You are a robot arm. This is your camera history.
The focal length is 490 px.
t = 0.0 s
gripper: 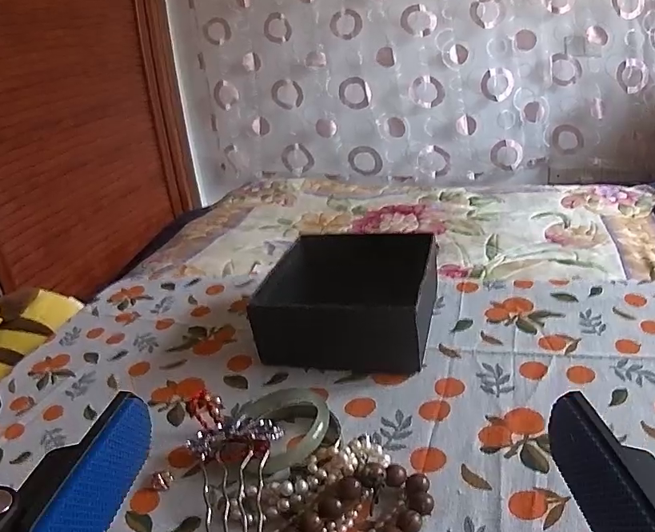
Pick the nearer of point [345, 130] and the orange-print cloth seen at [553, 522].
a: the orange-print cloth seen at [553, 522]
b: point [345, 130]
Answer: a
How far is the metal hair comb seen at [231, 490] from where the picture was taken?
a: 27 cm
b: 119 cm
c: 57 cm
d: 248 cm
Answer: a
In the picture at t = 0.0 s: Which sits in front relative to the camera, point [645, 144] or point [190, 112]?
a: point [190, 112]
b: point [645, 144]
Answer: b
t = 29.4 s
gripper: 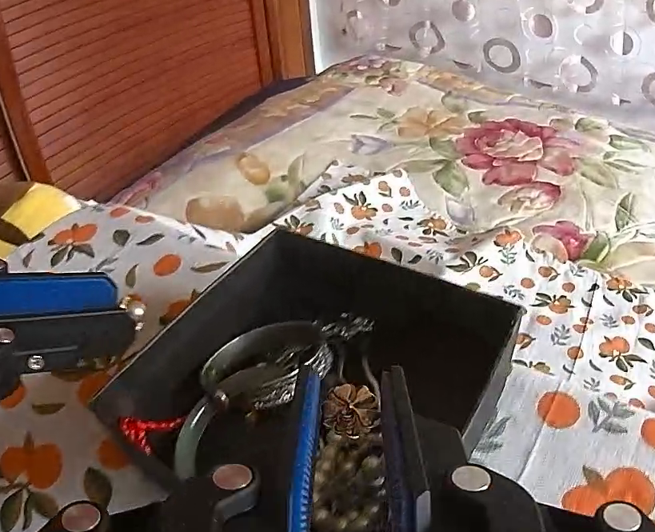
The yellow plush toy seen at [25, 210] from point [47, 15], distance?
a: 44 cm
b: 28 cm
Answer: a
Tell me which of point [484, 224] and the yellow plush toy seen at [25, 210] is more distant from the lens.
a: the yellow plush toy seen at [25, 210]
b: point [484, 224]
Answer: b
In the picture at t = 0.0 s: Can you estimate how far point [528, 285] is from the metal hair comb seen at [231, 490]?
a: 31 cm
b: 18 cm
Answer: a
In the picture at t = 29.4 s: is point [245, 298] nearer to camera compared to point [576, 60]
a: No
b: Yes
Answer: b
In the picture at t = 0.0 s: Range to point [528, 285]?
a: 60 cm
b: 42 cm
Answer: b
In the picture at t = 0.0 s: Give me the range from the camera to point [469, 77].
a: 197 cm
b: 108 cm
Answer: a
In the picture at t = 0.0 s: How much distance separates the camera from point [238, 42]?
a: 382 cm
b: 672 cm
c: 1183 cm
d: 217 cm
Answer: d
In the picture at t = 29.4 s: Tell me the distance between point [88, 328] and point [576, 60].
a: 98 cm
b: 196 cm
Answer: b
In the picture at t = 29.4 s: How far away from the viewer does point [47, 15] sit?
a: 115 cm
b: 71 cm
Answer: b
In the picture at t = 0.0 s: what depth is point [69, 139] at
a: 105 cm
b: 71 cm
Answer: a
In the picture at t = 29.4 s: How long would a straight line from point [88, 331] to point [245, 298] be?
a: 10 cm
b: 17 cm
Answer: a
